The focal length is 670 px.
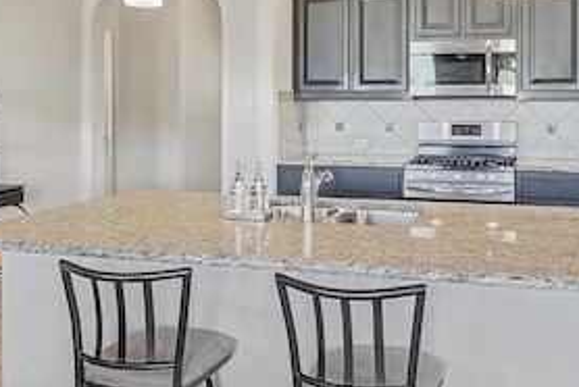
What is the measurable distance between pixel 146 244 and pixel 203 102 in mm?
5472

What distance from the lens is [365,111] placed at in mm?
5109

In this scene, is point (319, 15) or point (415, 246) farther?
point (319, 15)

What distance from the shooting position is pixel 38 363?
253 cm

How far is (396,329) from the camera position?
206cm

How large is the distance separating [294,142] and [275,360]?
306 centimetres

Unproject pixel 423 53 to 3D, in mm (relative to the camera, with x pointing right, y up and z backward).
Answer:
(949, 991, -4532)

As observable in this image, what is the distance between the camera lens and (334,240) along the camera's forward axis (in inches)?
82.7

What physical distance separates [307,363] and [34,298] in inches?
39.3

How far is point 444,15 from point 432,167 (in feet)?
3.51

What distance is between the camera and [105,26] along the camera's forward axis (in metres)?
5.96

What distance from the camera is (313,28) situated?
4.85 m

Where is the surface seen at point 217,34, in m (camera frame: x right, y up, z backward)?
(-0.79, 1.79, -7.39)

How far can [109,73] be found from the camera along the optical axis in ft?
19.6

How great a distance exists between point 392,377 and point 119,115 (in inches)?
239

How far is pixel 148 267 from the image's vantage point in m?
2.29

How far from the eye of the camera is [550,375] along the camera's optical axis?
6.17ft

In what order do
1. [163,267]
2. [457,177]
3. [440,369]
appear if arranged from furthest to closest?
[457,177]
[163,267]
[440,369]

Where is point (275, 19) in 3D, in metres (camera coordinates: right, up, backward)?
(-0.09, 1.26, -4.72)

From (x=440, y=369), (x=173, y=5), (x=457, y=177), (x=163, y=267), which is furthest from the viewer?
(x=173, y=5)

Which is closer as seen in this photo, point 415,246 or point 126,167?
point 415,246

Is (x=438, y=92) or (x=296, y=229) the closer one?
(x=296, y=229)

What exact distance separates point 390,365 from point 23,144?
416 cm
